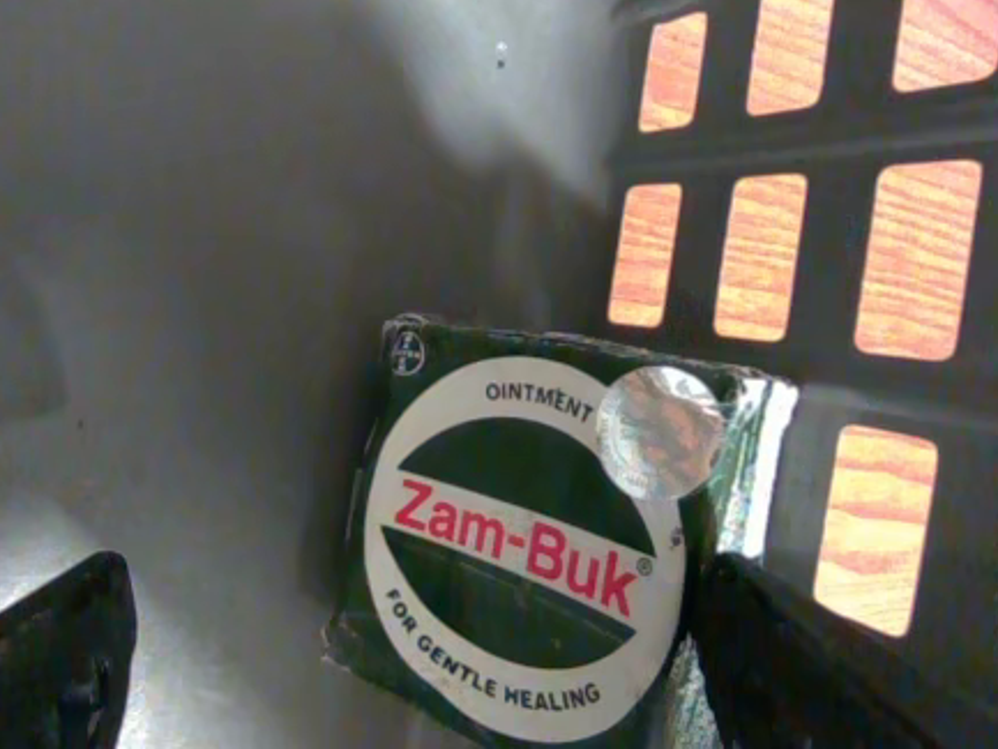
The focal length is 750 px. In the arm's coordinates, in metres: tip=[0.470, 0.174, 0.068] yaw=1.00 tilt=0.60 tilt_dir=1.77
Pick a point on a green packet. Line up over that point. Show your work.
Green packet: at (519, 598)
Going straight down, the gripper lands at: (286, 504)
Gap right in the image ≈ 0.022 m
Gap up in the image ≈ -0.006 m
Image right, in the arm's axes = (cos(yaw), sin(yaw)) = (cos(1.00), sin(1.00)) = (0.540, 0.841)
Image up, in the arm's axes = (-sin(yaw), cos(yaw)) = (-0.841, 0.540)
Move = gap right × image right + gap up × image up = 0.022 × (0.540, 0.841) + (-0.006) × (-0.841, 0.540) = (0.017, 0.015) m
Target = tip + move = (0.470, 0.174) + (0.017, 0.015) = (0.487, 0.189) m
Distance to move = √(0.017² + 0.015²) = 0.023 m
Lined up before moving (within 0.02 m)? 0.023 ≥ 0.02, so no
